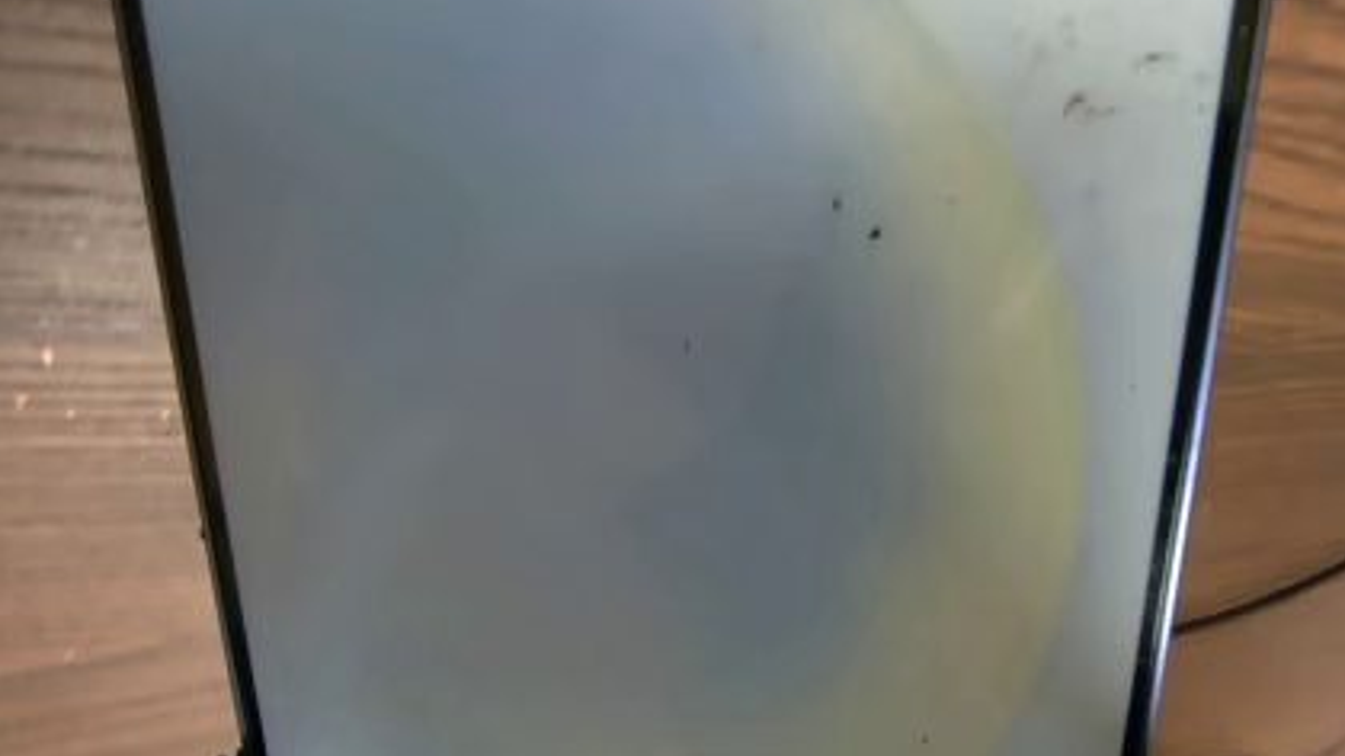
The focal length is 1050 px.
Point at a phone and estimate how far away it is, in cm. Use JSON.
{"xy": [693, 203], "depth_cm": 7.1}
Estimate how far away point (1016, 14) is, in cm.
6.7
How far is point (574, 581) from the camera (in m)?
0.080
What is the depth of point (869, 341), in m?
0.075
